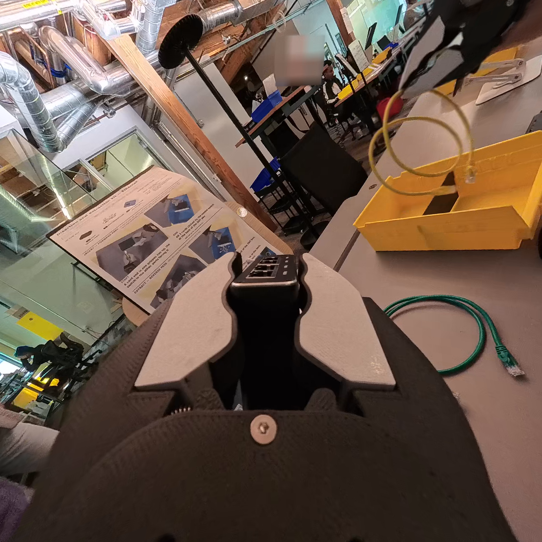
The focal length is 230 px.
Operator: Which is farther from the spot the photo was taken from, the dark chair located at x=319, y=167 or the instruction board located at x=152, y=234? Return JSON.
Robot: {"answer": "dark chair"}
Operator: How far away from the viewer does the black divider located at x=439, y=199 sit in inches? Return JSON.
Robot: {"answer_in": 20.8}
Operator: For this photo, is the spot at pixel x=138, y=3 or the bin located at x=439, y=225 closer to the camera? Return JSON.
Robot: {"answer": "bin located at x=439, y=225"}
